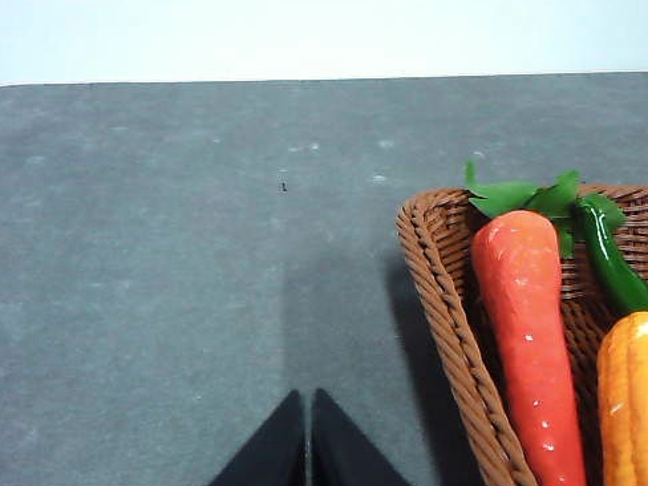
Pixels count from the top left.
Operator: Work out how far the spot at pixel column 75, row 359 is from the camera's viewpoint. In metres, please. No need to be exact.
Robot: 0.31
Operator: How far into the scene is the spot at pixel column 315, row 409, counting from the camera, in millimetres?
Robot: 115
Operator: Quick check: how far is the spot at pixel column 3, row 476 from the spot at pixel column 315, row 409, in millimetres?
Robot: 196
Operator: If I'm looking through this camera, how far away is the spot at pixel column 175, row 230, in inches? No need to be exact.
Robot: 17
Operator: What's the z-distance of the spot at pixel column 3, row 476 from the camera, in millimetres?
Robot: 246
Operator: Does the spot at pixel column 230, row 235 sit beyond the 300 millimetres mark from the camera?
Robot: Yes
